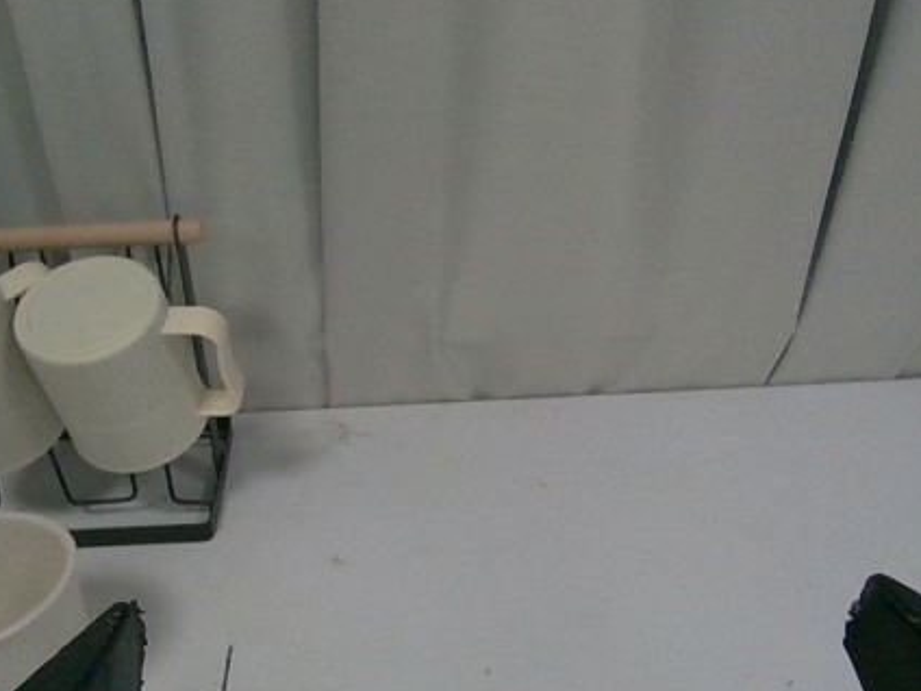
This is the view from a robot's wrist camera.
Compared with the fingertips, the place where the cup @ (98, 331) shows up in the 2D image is higher.
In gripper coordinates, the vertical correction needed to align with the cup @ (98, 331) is 10.7 cm down.
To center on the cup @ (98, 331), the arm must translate left.
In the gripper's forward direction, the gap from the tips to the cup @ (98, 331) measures 30.9 cm.
